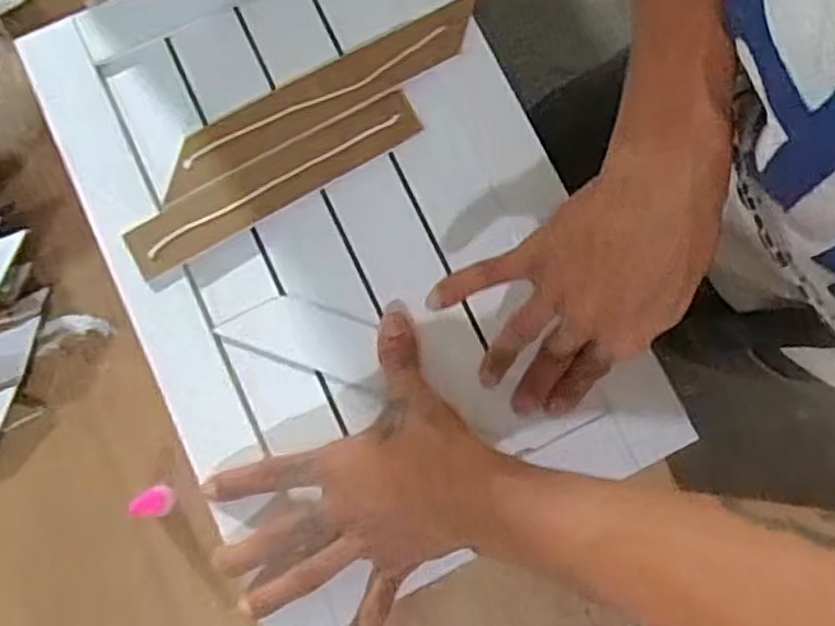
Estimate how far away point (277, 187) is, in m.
0.47
